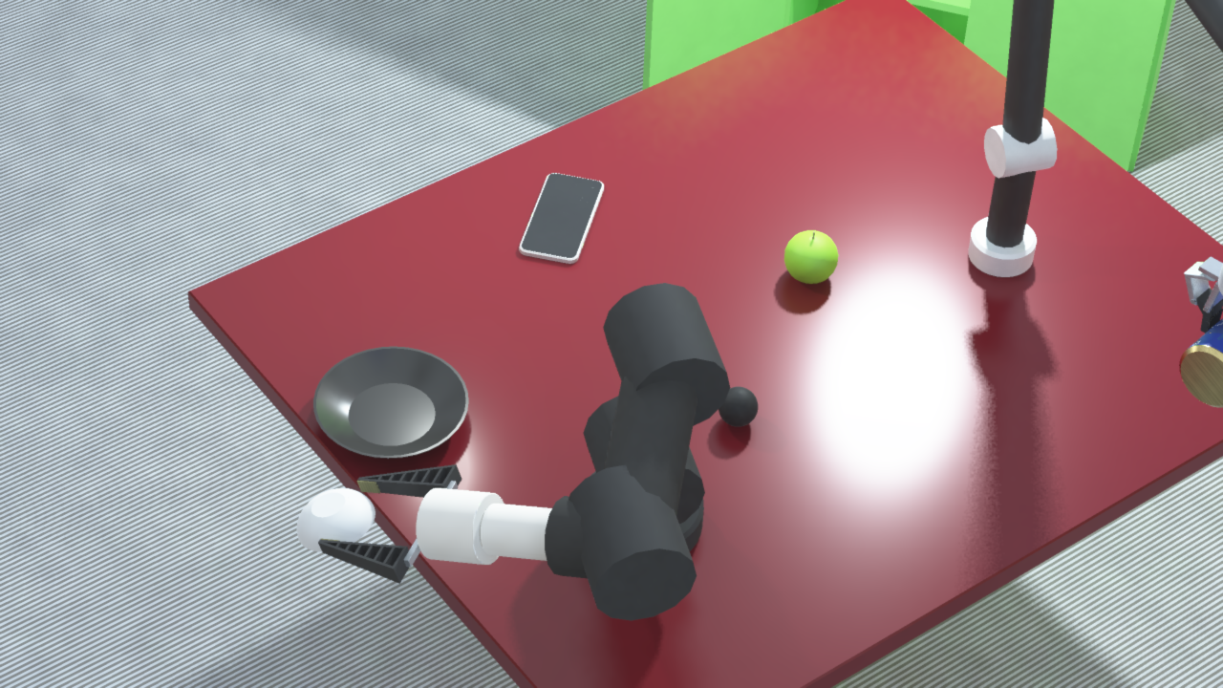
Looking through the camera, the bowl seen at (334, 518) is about 2.53 meters away.
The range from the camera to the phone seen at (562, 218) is 3.00 meters.
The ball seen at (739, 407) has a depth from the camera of 2.75 meters.
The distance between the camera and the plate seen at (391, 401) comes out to 2.79 meters.
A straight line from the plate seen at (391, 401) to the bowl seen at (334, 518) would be 0.28 meters long.
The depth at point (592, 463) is 2.74 meters.
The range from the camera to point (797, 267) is 2.91 meters.
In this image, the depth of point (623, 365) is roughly 2.49 meters.
